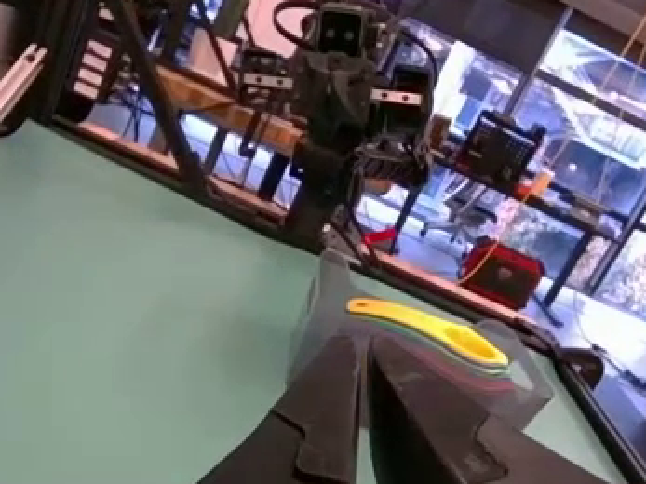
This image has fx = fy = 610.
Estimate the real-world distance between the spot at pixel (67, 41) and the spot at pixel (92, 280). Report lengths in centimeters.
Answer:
Just about 41 centimeters.
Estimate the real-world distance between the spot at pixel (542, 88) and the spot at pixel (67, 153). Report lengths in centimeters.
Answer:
Just about 397 centimeters.
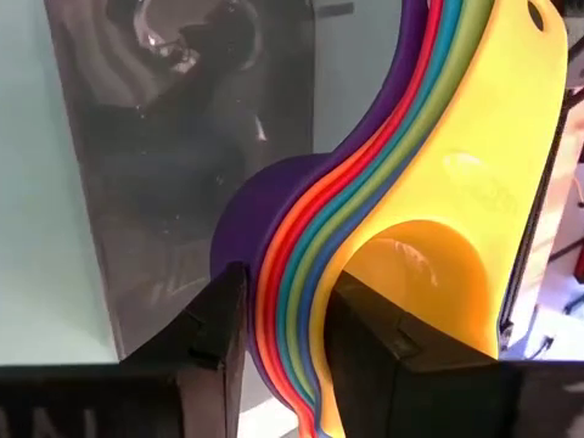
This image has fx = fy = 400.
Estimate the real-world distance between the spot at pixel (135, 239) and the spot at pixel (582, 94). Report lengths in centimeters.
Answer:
Just about 35 centimeters.
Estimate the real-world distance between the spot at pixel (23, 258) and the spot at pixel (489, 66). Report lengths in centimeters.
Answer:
Just about 17 centimeters.
